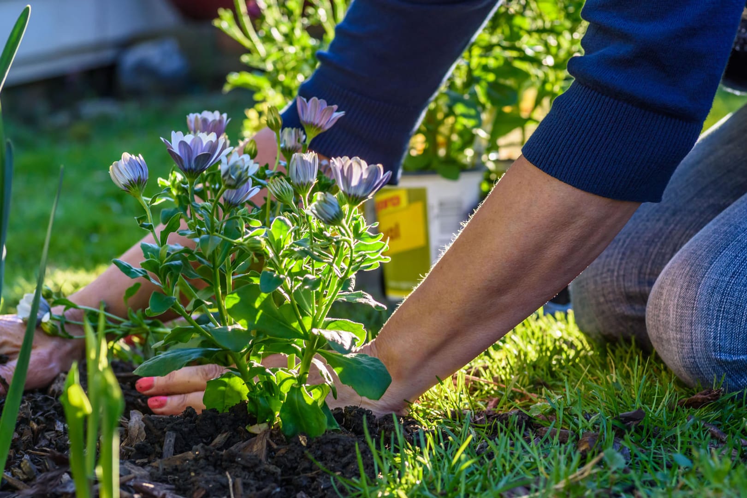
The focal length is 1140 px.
1. Compared with the ribbed knit cuff seen at x=609, y=145, is the spot at pixel x=746, y=293 farther from the camera?
Yes
2. Is the spot at pixel x=571, y=255 farther from the camera than the spot at pixel x=616, y=320, or is it the other way around? Reply in plain English.
The spot at pixel x=616, y=320 is more distant.
3. Judging from the image, how far is the spot at pixel x=571, y=255 from the ribbed knit cuff seen at x=609, y=145 (cm)? Round it. Reply in plain English.
Roughly 8cm.
4. distance camera the spot at pixel x=729, y=23
Measure in cm. Round it. Reply in plain English.
The depth is 74cm.
5. How much is the distance from the spot at pixel x=616, y=320 to the spot at pixel x=729, y=23 (cm)? Round it. Reply in plain English.
approx 33cm
